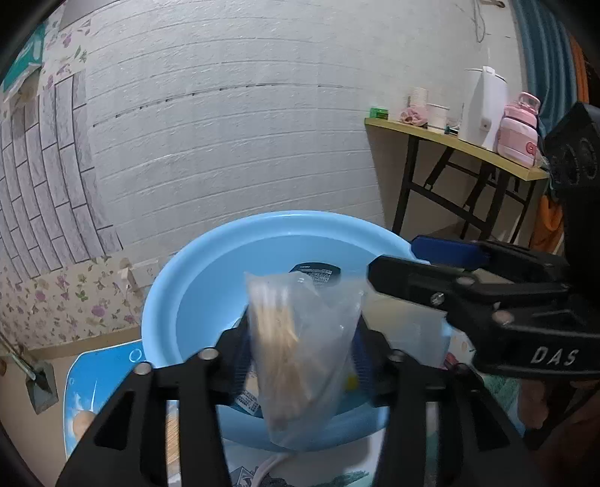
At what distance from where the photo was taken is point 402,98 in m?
0.711

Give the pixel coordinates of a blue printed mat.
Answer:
[98,375]

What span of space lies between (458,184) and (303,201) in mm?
989

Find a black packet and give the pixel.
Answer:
(315, 274)

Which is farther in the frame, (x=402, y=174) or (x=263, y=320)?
(x=402, y=174)

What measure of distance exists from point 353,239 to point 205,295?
17.7cm

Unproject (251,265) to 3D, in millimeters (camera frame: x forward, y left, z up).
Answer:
(270, 59, -18)

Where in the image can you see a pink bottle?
(519, 131)

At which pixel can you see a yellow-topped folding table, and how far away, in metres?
(450, 139), 0.447 metres

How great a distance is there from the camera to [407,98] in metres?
0.718

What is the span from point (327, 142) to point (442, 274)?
2.376 feet

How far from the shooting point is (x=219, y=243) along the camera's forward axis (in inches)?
9.73

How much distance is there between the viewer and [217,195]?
645 mm

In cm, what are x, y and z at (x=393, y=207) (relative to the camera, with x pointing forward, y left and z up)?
(101.9, -43.9, 20.6)

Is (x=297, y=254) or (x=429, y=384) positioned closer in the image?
(x=429, y=384)

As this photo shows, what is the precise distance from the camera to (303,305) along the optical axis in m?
0.105

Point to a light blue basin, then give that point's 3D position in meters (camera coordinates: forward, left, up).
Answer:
[169,292], at (0.181, 0.119, -0.038)

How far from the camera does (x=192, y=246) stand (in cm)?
22.4

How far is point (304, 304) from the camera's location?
0.106 metres

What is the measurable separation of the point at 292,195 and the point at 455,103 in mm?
1033

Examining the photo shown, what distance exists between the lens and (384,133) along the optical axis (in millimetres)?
773

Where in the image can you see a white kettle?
[484,109]

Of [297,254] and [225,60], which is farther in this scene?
[225,60]
